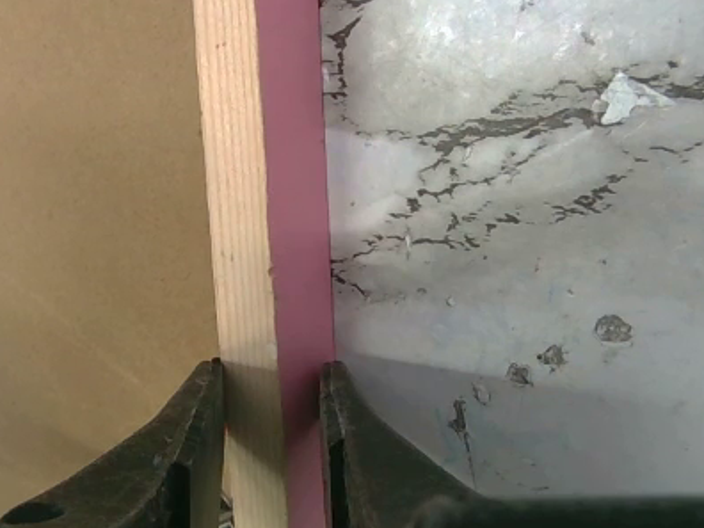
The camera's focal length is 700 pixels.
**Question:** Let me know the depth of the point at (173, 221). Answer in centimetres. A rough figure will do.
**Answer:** Roughly 16 centimetres.

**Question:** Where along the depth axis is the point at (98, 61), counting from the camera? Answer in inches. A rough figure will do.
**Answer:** Roughly 6 inches.

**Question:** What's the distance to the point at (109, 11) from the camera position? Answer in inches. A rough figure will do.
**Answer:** Roughly 6 inches.

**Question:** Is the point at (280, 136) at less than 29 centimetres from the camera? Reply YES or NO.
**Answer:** YES.

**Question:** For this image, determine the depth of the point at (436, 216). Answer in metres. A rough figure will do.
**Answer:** Roughly 0.13 metres.

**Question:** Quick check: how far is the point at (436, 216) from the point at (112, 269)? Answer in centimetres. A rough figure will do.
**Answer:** Roughly 9 centimetres.

